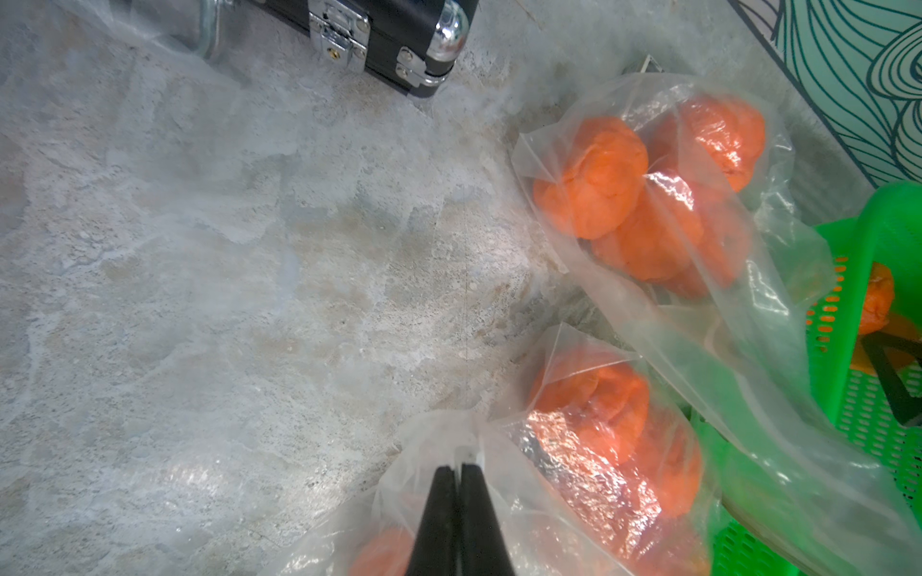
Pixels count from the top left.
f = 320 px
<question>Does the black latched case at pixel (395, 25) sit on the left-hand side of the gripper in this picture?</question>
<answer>yes</answer>
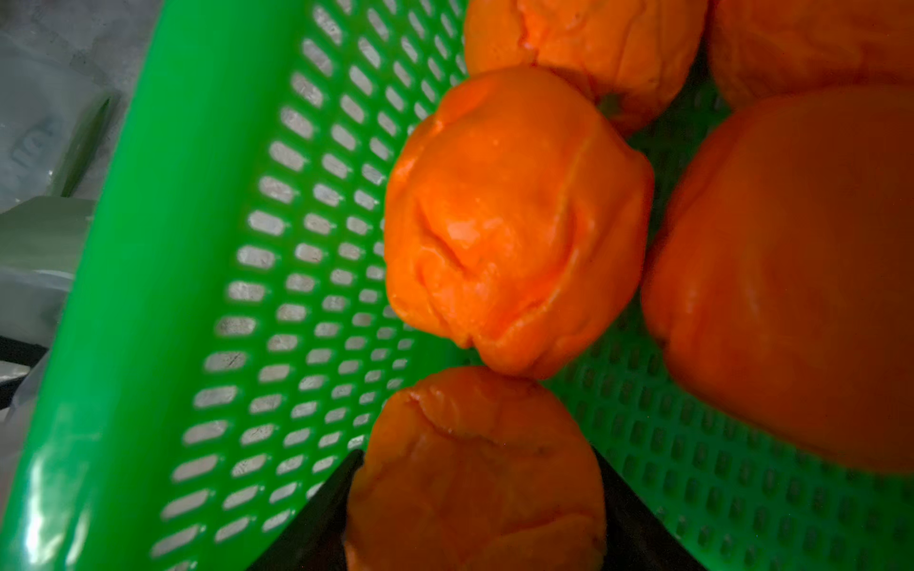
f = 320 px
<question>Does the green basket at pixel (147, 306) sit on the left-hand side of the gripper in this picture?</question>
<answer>yes</answer>
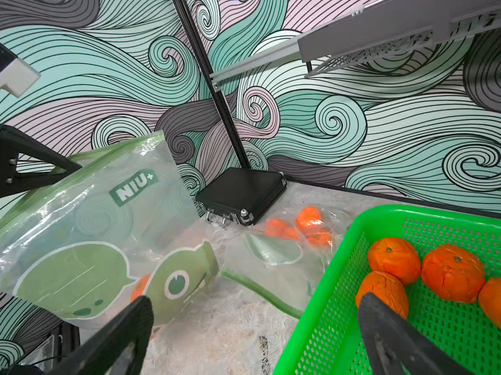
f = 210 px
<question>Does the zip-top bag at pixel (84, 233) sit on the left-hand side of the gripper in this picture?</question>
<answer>yes</answer>
